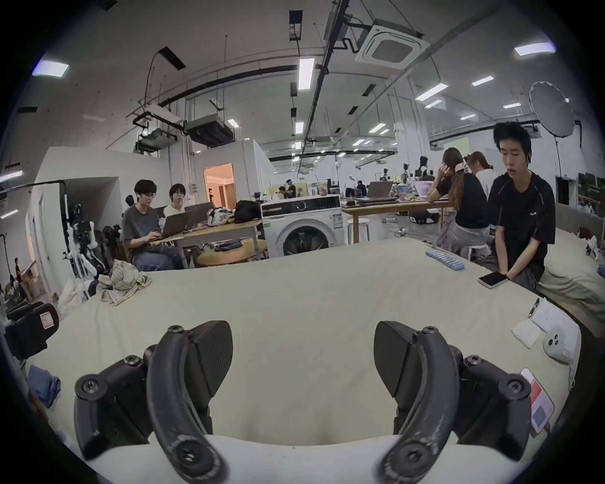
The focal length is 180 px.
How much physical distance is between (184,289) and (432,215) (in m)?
4.254

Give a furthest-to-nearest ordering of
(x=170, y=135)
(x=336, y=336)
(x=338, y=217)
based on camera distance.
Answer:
(x=170, y=135) → (x=338, y=217) → (x=336, y=336)

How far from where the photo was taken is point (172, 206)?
67.37 inches

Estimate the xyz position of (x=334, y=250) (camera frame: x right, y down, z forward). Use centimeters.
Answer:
(16.9, 4.5, 92.5)

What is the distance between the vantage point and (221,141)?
4855 millimetres

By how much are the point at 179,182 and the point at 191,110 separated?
8.255 feet

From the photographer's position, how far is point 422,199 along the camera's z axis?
131.4 centimetres

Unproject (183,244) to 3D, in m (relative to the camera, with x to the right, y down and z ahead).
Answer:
(-1.078, 0.019, 1.392)

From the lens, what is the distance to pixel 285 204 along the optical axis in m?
1.223

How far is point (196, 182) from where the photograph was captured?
17.307 feet

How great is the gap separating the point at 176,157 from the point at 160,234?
5071 millimetres

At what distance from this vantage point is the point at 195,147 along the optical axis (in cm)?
505.8

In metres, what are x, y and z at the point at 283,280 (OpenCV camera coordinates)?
(-0.073, 0.145, 0.661)

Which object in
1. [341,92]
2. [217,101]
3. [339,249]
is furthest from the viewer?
[341,92]

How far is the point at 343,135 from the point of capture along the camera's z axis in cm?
717.7

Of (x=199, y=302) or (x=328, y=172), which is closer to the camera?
(x=199, y=302)

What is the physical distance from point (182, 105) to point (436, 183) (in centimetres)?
665.5

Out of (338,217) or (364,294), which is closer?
(364,294)

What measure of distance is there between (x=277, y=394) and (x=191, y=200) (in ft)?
20.481

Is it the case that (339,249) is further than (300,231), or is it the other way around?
(300,231)

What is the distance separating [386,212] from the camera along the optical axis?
4.088 ft

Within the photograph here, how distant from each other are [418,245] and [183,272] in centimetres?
130.8

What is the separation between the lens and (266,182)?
6.862 m
